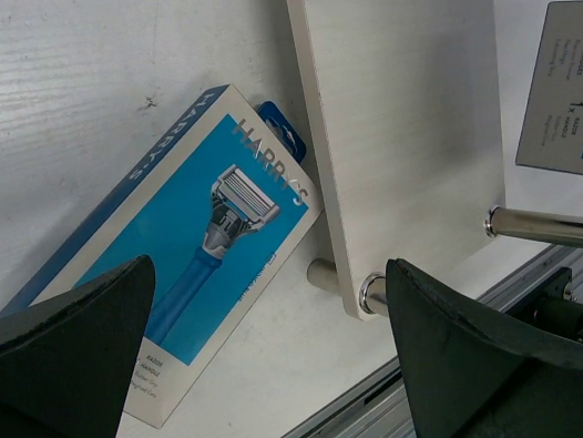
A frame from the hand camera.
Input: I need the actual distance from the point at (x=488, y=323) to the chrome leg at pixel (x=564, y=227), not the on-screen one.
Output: About 30.9 centimeters.
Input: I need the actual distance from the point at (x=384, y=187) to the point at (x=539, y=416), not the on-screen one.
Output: About 25.2 centimeters.
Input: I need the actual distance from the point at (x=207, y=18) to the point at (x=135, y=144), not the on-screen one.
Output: About 9.6 centimeters.
